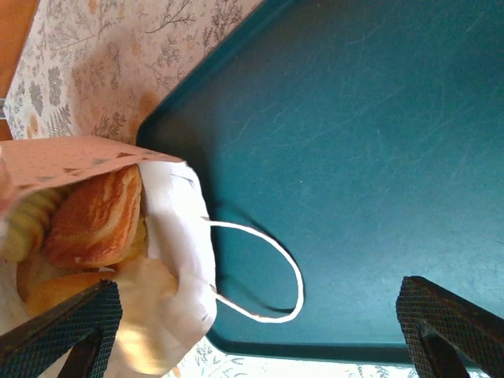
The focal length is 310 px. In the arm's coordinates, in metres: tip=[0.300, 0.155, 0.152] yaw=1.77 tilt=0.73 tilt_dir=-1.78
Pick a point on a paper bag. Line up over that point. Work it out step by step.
Paper bag: pixel (170, 239)
Where the gripper would land: (389, 207)
Offset right in the image ≈ -0.189 m
Offset up in the image ≈ -0.052 m
Image right, in the arm's axes = (cos(yaw), sin(yaw)) = (cos(1.77), sin(1.77)) = (-0.198, 0.980)
Image up, in the arm's axes = (-sin(yaw), cos(yaw)) = (-0.980, -0.198)
Move = offset right × image right + offset up × image up = -0.189 × (-0.198, 0.980) + (-0.052) × (-0.980, -0.198) = (0.088, -0.175) m
New position = tip + move = (0.300, 0.155) + (0.088, -0.175) = (0.388, -0.020) m
Distance to move = √(0.088² + (-0.175)²) = 0.196 m
Already lined up (within 0.02 m)? 0.196 ≥ 0.02, so no
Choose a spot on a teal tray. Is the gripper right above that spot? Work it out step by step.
Teal tray: pixel (339, 129)
Where the gripper would land: (389, 207)
Offset right in the image ≈ -0.036 m
Offset up in the image ≈ 0.050 m
Image right, in the arm's axes = (cos(yaw), sin(yaw)) = (cos(1.77), sin(1.77)) = (-0.198, 0.980)
Image up, in the arm's axes = (-sin(yaw), cos(yaw)) = (-0.980, -0.198)
Move = offset right × image right + offset up × image up = -0.036 × (-0.198, 0.980) + 0.050 × (-0.980, -0.198) = (-0.042, -0.045) m
New position = tip + move = (0.300, 0.155) + (-0.042, -0.045) = (0.258, 0.110) m
Distance to move = √((-0.042)² + (-0.045)²) = 0.062 m
Lined up (within 0.02 m)? 0.062 ≥ 0.02, so no
